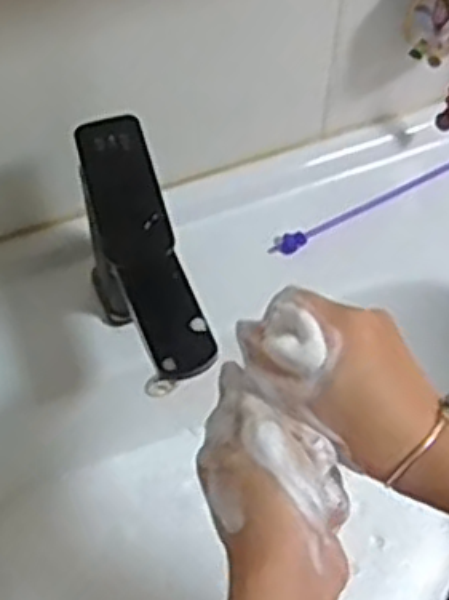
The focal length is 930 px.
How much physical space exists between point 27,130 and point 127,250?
6.63 inches

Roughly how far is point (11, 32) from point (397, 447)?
39.8 cm

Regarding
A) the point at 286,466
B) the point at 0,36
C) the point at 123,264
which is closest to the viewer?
the point at 286,466

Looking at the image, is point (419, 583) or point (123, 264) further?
point (419, 583)

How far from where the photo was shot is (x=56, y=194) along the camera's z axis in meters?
0.695

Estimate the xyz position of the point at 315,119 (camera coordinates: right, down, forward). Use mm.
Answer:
(74, -148, 757)

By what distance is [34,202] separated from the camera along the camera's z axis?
690 millimetres

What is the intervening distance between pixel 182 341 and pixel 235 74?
0.839ft

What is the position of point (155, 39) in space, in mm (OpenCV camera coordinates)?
(-51, -195, 684)

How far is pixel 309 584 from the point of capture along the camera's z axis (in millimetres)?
398

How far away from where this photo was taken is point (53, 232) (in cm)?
69.8

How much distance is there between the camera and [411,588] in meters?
0.687

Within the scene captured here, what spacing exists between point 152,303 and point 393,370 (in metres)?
0.175

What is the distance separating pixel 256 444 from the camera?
43.0 cm

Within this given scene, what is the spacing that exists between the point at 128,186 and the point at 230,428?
0.586 ft

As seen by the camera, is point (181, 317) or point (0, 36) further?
point (0, 36)

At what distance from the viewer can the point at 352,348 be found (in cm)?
44.3

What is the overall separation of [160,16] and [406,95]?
212 mm

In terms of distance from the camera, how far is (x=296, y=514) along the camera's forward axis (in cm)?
40.9

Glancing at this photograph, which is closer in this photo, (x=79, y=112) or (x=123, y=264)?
(x=123, y=264)

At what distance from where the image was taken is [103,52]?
0.672 meters

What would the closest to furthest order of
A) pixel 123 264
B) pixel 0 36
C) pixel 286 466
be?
pixel 286 466 < pixel 123 264 < pixel 0 36

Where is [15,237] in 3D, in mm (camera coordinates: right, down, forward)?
(-157, -47, 693)
